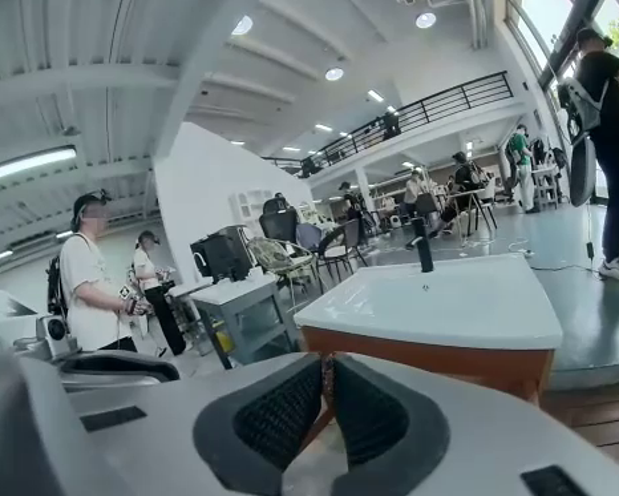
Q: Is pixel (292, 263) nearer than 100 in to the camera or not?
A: Yes
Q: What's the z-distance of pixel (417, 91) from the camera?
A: Measured from the camera, pixel (417, 91) is 419.5 cm away.
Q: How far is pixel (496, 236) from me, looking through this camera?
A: From where the picture was taken, pixel (496, 236) is about 203.1 cm away.
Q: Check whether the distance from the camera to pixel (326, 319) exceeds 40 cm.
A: Yes
